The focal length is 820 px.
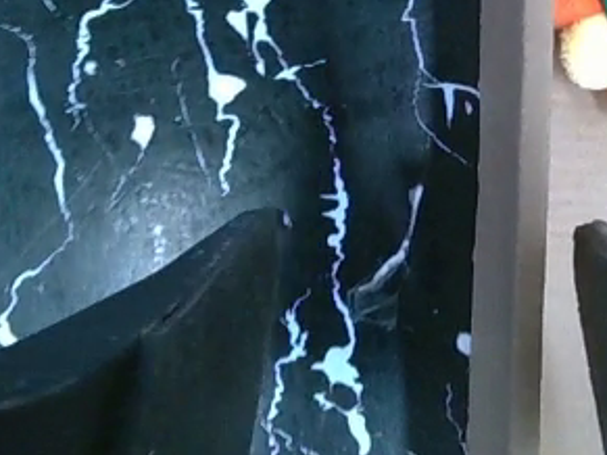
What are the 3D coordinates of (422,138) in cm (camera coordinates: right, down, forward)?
(2.8, -2.1, 18.8)

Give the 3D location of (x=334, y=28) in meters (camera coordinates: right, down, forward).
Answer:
(0.007, -0.046, 0.187)

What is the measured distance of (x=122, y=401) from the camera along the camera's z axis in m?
0.090

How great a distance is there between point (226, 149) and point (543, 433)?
10.0 centimetres

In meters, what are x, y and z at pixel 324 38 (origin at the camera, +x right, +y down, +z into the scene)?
(0.005, -0.044, 0.187)

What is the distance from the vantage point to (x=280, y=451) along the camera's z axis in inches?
7.86

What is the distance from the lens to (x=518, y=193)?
0.127 m

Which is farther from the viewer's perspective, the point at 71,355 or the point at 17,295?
the point at 17,295

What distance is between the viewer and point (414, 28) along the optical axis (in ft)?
0.608

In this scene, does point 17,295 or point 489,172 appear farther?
point 17,295

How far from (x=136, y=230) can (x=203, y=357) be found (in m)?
0.086

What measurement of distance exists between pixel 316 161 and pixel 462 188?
35 millimetres

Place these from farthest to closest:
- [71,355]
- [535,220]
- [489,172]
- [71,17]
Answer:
1. [71,17]
2. [489,172]
3. [535,220]
4. [71,355]

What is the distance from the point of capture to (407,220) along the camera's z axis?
191 mm

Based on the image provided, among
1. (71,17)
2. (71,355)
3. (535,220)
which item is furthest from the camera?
(71,17)

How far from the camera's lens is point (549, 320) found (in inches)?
7.45

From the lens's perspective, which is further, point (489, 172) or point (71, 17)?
point (71, 17)

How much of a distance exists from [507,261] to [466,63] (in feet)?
0.219

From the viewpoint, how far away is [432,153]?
0.188 m

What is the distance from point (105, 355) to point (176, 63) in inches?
4.44

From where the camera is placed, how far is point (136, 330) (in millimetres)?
97

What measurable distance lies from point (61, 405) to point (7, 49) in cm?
13.5

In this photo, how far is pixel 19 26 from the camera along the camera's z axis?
0.192 meters
